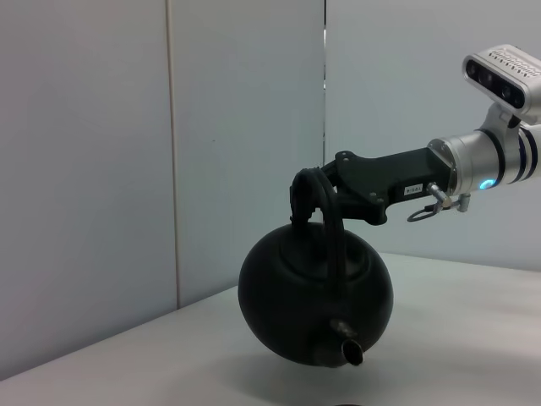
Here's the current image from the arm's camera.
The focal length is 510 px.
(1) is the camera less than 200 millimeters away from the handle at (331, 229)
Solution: No.
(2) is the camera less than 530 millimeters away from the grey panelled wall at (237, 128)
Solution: No.
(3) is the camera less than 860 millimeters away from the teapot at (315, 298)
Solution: Yes.
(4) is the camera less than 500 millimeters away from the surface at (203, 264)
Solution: No.
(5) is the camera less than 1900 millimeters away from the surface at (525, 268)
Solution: Yes.
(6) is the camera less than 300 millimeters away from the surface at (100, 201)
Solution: No.
